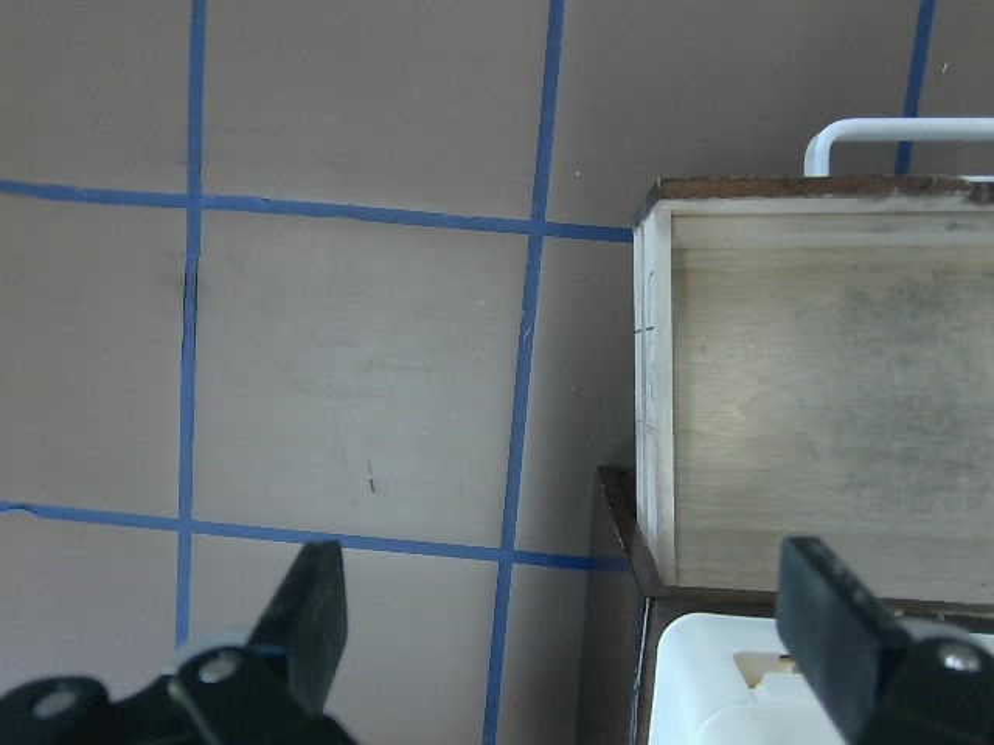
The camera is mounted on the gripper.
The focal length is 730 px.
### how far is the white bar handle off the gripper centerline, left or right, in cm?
It's 19.8 cm right.

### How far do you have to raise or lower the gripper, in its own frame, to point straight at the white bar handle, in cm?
Jog 11.4 cm up.

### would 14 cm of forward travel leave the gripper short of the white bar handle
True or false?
true

